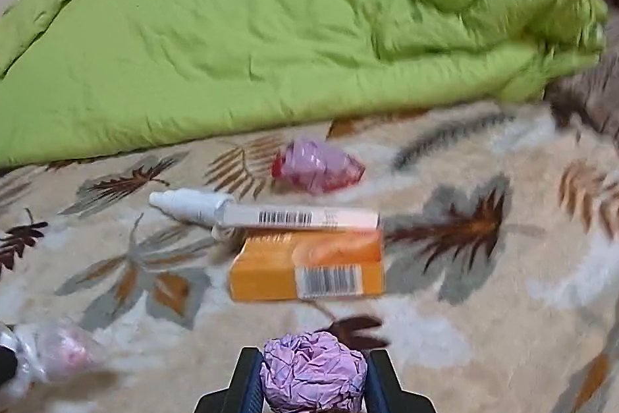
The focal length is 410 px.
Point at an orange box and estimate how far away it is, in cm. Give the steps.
Position in the image: (276, 265)
Edges: (230, 267), (382, 262)
Size in pixels = √((382 − 230)² + (267 − 262)²) = 152 px
Real size ≈ 10.1 cm
Distance from the camera = focal length × real size ÷ size in pixels = 410 × 10.1 ÷ 152 = 27.2 cm
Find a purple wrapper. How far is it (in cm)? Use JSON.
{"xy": [309, 375], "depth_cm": 12.1}
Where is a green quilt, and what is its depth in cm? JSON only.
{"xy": [294, 0], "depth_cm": 54.3}
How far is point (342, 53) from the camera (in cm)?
54.8
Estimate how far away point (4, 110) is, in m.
0.510
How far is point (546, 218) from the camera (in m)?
0.301
